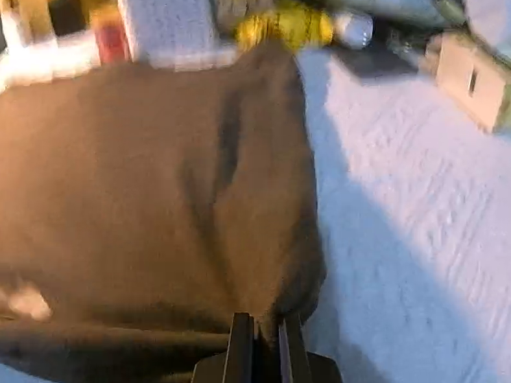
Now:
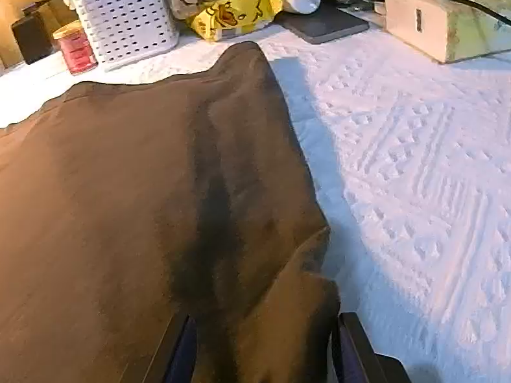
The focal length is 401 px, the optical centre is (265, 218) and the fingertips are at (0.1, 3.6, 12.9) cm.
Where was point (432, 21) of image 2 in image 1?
[487, 86]
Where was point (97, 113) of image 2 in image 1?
[122, 91]
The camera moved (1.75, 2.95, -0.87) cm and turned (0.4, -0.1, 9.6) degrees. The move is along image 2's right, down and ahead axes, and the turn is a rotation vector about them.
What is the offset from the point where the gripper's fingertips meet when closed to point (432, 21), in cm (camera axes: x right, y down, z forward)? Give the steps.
Match in image 1: (487, 86)
Lens distortion: too large to triangulate
Estimated depth ≈ 25.7 cm
Right of the camera ≈ 12.6 cm
Down from the camera ≈ -14.9 cm
Offset = (right, down, depth) − fingertips = (12.6, -14.9, 25.7) − (0.1, 3.6, 12.9) = (12.5, -18.5, 12.8) cm
Between the fingers? no
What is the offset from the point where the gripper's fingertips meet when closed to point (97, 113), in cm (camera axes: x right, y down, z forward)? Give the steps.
Match in image 1: (122, 91)
Lens distortion: too large to triangulate
Estimated depth ≈ 29.9 cm
Right of the camera ≈ -13.7 cm
Down from the camera ≈ -8.6 cm
Offset = (right, down, depth) − fingertips = (-13.7, -8.6, 29.9) − (0.1, 3.6, 12.9) = (-13.8, -12.2, 17.0) cm
Between the fingers? no
